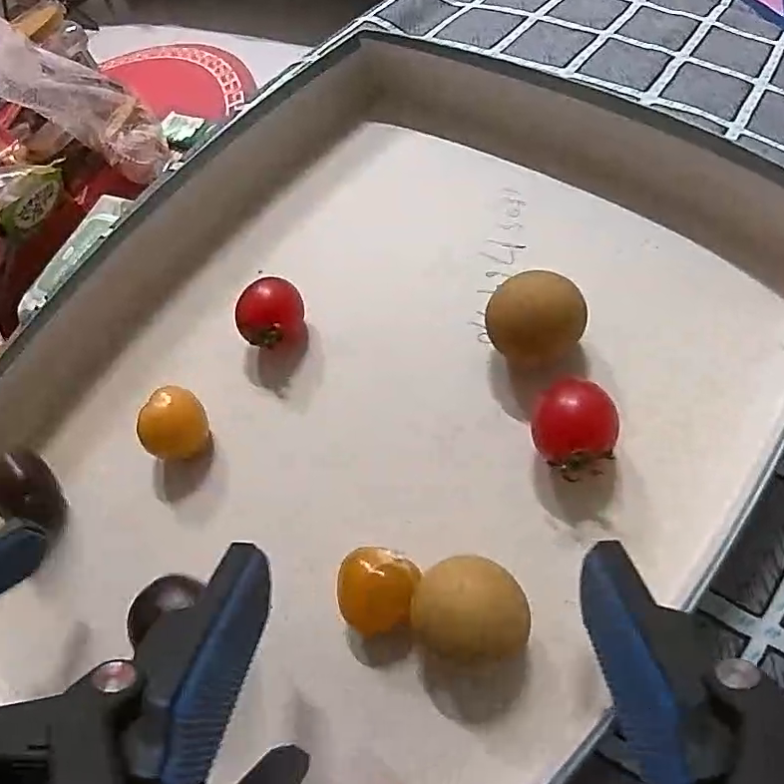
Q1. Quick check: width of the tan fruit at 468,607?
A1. About 2.6 centimetres, judging by the image.

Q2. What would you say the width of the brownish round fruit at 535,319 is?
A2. It's about 2.6 centimetres across.

